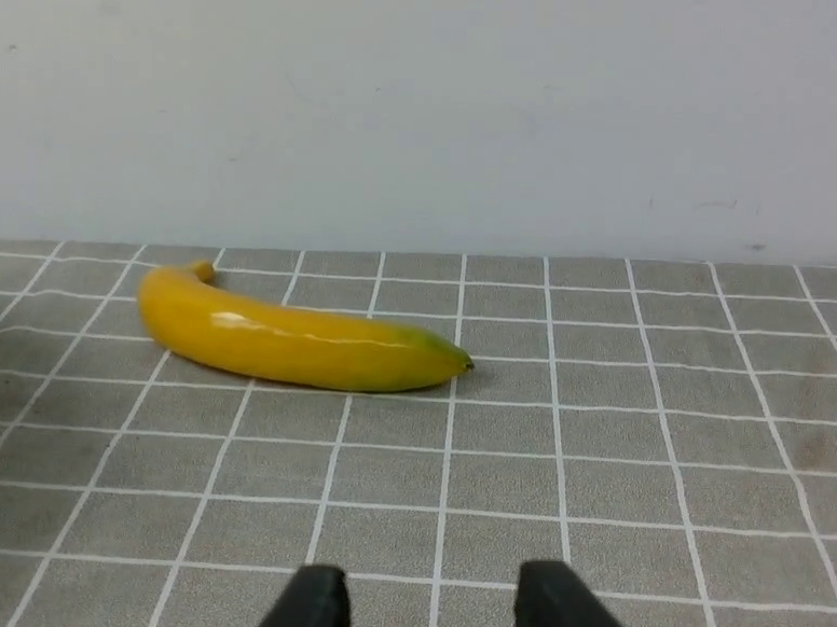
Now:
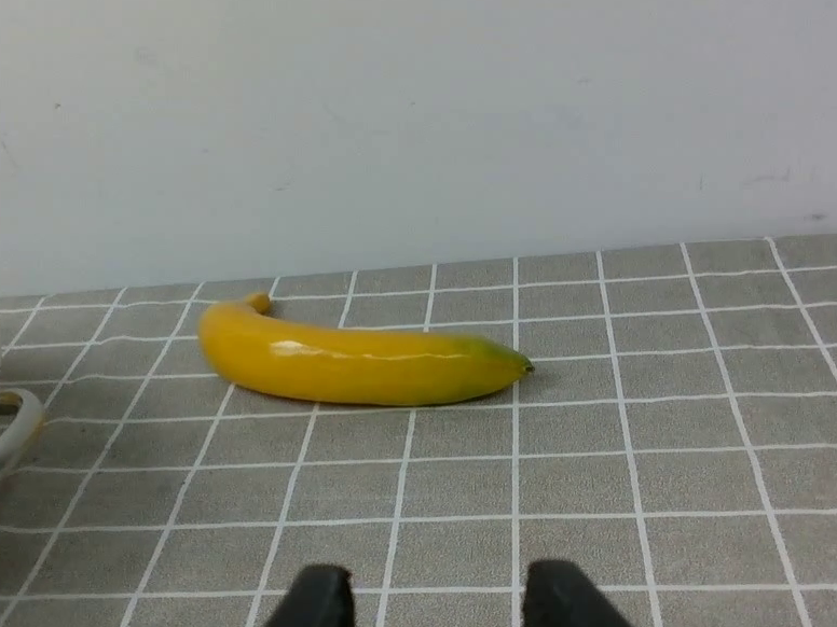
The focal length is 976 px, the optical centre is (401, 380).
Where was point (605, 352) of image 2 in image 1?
[544, 357]
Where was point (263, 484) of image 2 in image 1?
[191, 454]
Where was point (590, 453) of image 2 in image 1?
[521, 454]
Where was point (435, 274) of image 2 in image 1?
[383, 262]
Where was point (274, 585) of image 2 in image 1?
[194, 557]
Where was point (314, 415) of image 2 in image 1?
[249, 390]
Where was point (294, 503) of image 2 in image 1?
[221, 477]
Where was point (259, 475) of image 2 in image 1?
[187, 445]
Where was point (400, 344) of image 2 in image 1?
[344, 327]
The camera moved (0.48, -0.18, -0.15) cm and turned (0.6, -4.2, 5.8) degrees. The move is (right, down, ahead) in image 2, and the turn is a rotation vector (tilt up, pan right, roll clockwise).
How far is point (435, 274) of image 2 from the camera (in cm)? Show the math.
Match in image 1: (383, 262)
Lens distortion: small
Without the rotation = (383, 262) rotated by (-0.6, 4.2, -5.8) degrees = (443, 271)
Disparity in x = 443 − 435 = 8 px, too small to triangulate
Depth ≈ 55.5 cm
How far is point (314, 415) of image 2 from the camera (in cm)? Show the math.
Match in image 1: (249, 390)
Lens distortion: small
Without the rotation = (249, 390) rotated by (-0.6, 4.2, -5.8) degrees = (324, 412)
Disparity in x = 324 − 314 = 10 px
Pixels from centre = 324 − 401 = -77 px
Depth = (focal length × move right − pixels from centre × move ahead) / disparity = (976 × 0.48 − (-77) × (-0.15)) / 10 = (468.48 − 11.55) / 10 = 456.93 / 10 = 45.7 cm
